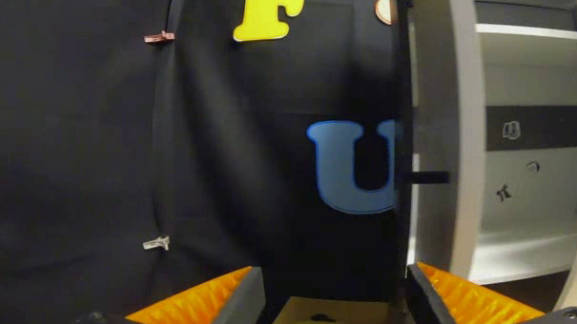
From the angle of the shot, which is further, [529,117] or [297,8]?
[297,8]

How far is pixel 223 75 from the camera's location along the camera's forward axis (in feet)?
3.105

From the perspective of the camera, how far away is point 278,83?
93.0 cm

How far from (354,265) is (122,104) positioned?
92.3cm

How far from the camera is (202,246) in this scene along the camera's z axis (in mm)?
1003

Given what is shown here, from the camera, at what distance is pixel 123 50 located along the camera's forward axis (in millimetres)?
752

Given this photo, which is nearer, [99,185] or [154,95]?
[99,185]

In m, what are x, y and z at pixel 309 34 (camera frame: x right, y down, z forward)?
(0.058, -0.460, 0.895)

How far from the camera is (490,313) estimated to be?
0.082m

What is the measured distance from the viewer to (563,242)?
442 millimetres

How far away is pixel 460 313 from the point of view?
0.088 meters

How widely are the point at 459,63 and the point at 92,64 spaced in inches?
32.51

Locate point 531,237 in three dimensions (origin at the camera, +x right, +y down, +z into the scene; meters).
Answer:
(0.533, 0.221, 0.511)

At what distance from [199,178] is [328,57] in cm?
60.8

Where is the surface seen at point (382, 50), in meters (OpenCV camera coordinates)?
(0.290, -0.395, 0.856)

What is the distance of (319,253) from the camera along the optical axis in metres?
0.983

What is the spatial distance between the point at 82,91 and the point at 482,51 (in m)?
0.933

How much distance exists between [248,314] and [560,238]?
711 millimetres

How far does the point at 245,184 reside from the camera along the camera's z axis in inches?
38.67

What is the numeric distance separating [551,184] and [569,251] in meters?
0.257

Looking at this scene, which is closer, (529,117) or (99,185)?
(529,117)
